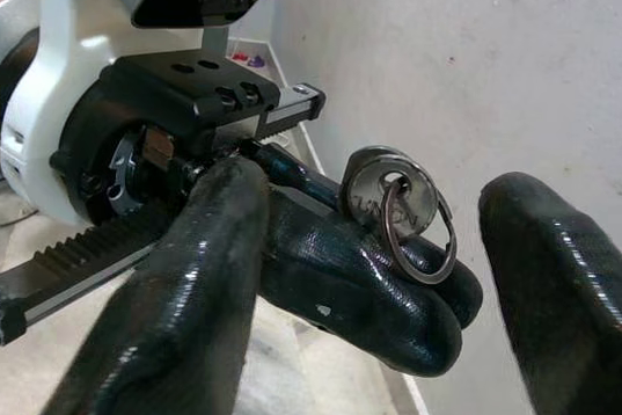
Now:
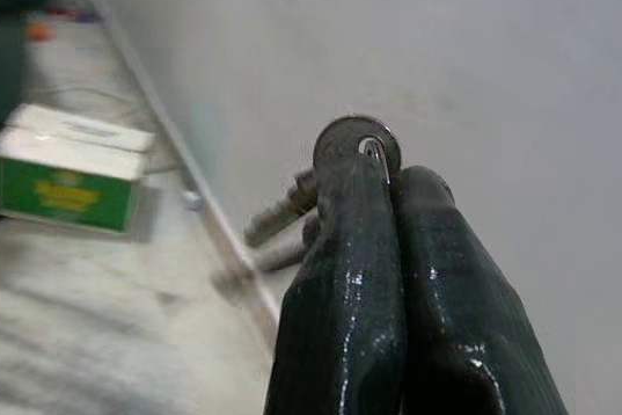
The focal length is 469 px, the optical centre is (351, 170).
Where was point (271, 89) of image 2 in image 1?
[422, 143]
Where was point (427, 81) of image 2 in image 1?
[594, 157]
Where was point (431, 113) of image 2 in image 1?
[596, 189]
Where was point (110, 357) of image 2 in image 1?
[249, 374]
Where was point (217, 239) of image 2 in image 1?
hidden
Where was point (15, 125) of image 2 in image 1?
hidden
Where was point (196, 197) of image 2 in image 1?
hidden
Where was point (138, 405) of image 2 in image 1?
out of view
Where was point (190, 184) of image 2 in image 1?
hidden
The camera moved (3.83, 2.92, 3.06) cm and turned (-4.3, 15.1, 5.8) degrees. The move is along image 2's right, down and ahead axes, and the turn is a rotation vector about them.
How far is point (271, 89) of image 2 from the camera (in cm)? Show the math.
Same point in image 1: (422, 143)
Lens distortion: small
With the camera's turn undone = (422, 143) rotated by (4.3, -15.1, -5.8) degrees = (293, 107)
Disparity in x = 293 - 271 = 22 px
Pixels from centre = 293 - 351 = -58 px
Depth = (focal length * move right - pixels from centre * move ahead) / disparity = (469 * 3.83 - (-58) * 3.06) / 22 = (1796.27 - (-177.48)) / 22 = 1973.75 / 22 = 89.7 cm
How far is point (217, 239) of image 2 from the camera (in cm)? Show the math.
Same point in image 1: hidden, so can't triangulate
Depth by eye ≈ 117.3 cm
